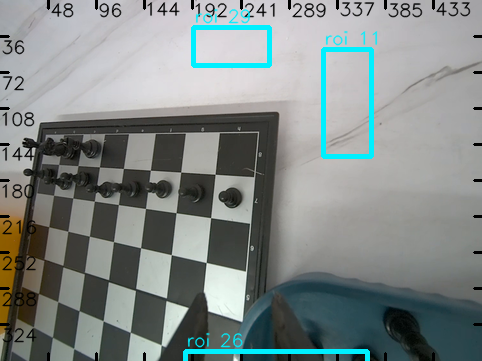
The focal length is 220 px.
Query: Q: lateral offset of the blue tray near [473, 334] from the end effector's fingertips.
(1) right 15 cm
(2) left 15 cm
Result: 1
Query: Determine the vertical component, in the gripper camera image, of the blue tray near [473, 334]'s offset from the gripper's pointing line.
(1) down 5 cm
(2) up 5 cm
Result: 1
